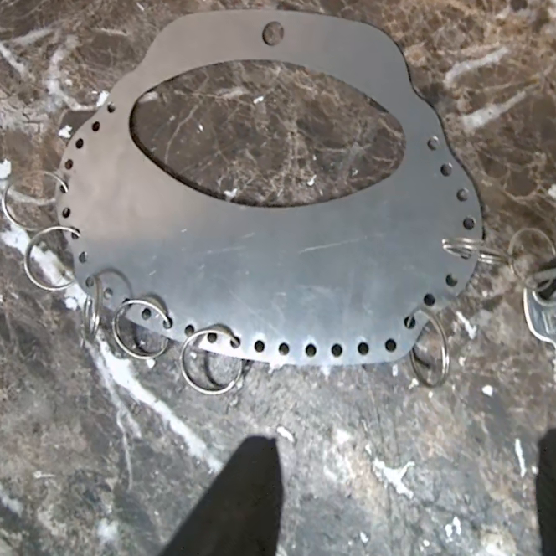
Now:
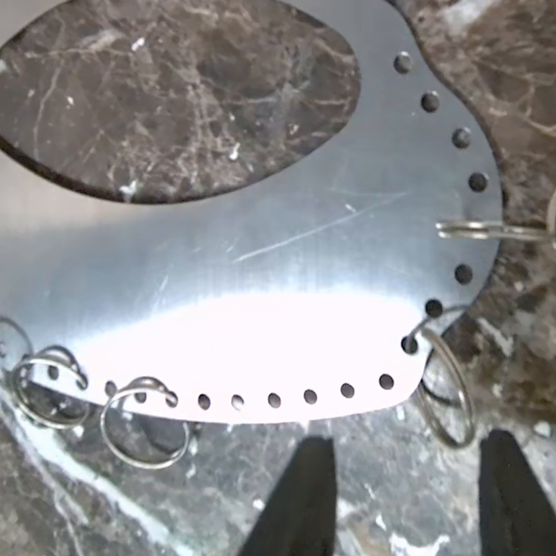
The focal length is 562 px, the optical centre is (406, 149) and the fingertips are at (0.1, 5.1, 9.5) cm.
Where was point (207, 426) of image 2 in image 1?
[256, 366]
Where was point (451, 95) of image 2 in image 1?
[460, 168]
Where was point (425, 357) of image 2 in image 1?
[418, 332]
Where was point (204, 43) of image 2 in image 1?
[305, 107]
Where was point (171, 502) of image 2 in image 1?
[213, 424]
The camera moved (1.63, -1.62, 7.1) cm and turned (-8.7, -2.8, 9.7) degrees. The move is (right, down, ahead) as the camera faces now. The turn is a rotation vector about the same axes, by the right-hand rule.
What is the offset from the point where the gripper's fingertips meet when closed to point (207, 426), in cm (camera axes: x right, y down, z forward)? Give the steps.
Match in image 1: (256, 366)
Lens distortion: small
Corrected for the turn = (256, 366) rotated by (8.7, 2.8, -9.7) degrees = (321, 290)
Parallax in y = 290 − 426 = -136 px
Pixels from centre = 290 − 149 = 141 px
Depth = (focal length × move down − pixels from centre × move ahead) / parallax = (562 × (-1.62) − 141 × 7.1) / (-136) = (-910.44 − 1001.1) / (-136) = -1911.54 / (-136) = 14.1 cm
Right of the camera ≈ -5.0 cm
Down from the camera ≈ 6.4 cm
Offset = (right, down, depth) − fingertips = (-5.0, 6.4, 14.1) − (0.1, 5.1, 9.5) = (-5.1, 1.3, 4.6) cm
Between the fingers? no
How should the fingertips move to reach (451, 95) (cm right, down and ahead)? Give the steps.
Match in image 1: (460, 168)
Lens distortion: small
Corrected for the turn = (460, 168) rotated by (8.7, 2.8, -9.7) degrees = (484, 71)
Parallax in x = 484 − 451 = 33 px
Pixels from centre = 484 − 406 = 78 px
Depth = (focal length × move right − pixels from centre × move ahead) / parallax = (562 × 1.63 − 78 × 7.1) / 33 = (916.06 − 553.8) / 33 = 362.26 / 33 = 11.0 cm
Right of the camera = (x − centre x) × depth / focal length = (451 − 406) × 11.0 / 562 = 0.9 cm
Down from the camera = (y − centre y) × depth / focal length = (95 − 149) × 11.0 / 562 = -1.1 cm
Offset = (right, down, depth) − fingertips = (0.9, -1.1, 11.0) − (0.1, 5.1, 9.5) = (0.8, -6.2, 1.5) cm
Between the fingers? no
